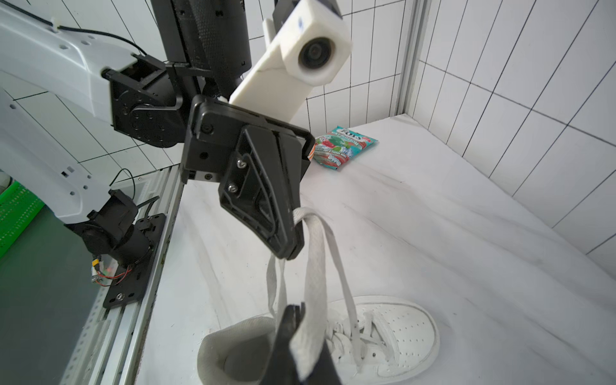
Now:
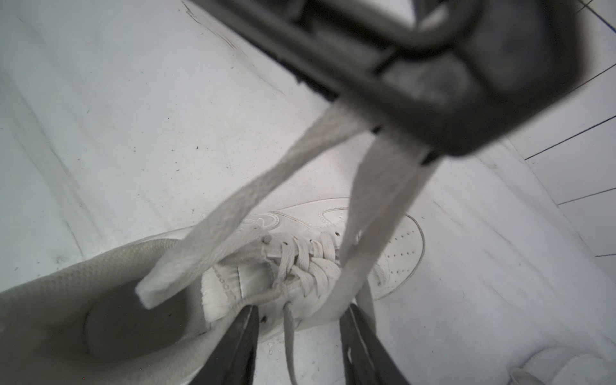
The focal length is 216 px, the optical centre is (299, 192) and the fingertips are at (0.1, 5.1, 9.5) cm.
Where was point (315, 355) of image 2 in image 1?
out of view
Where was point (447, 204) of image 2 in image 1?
[481, 301]
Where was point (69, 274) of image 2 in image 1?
[220, 334]
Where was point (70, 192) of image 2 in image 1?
[217, 291]
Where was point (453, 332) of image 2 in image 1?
out of view
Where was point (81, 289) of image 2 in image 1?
[225, 343]
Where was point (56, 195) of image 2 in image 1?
[211, 293]
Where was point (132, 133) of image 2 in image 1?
[246, 255]
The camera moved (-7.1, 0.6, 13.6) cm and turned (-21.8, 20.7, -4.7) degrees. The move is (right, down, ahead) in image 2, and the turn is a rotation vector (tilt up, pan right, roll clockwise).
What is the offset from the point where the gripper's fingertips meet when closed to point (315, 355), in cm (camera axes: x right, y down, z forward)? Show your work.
In image 1: out of view, so can't triangulate
Depth ≈ 19.1 cm
Right of the camera ≈ 1.5 cm
Down from the camera ≈ 13.5 cm
Offset = (right, down, depth) - fingertips = (1.5, 13.5, 19.1) - (0.1, 5.1, 9.5) = (1.4, 8.4, 9.6) cm
Would closing now pinch that exact spot? no
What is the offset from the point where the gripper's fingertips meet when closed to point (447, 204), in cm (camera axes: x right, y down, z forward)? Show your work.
In image 1: (481, 301)
Lens distortion: small
With the camera's turn undone = (481, 301) rotated by (21.8, -20.7, 4.7) degrees = (361, 208)
Shift in x = 361 - 447 = -86 px
Pixels from centre = 361 - 299 = 62 px
Depth = (focal length · move right - pixels from centre · move ahead) / shift = (216 · (-7.1) - 62 · 13.6) / (-86) = (-1533.6 - 843.2) / (-86) = -2376.8 / (-86) = 27.6 cm
Right of the camera ≈ 19.1 cm
Down from the camera ≈ 1.5 cm
Offset = (right, down, depth) - fingertips = (19.1, 1.5, 27.6) - (0.1, 5.1, 9.5) = (19.0, -3.6, 18.1) cm
Would closing now pinch that exact spot? no
